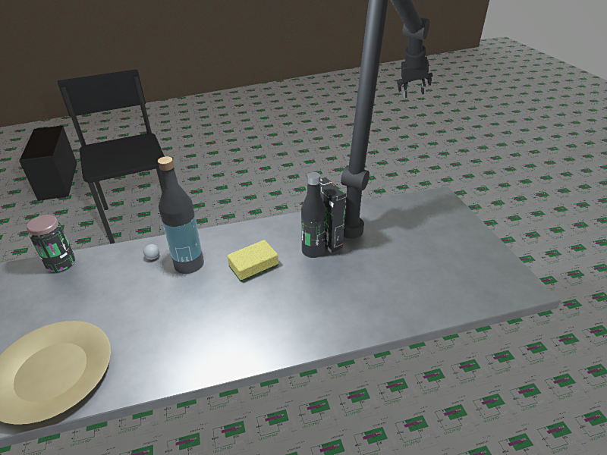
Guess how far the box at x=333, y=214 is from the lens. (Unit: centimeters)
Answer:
The box at x=333, y=214 sits about 106.6 centimetres away.
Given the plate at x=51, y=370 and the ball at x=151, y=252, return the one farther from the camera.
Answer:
It would be the ball.
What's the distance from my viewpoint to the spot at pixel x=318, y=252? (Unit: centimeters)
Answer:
The camera is 112.4 centimetres from the spot at pixel x=318, y=252.
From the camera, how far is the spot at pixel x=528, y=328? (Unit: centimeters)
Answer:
The camera is 208.6 centimetres from the spot at pixel x=528, y=328.
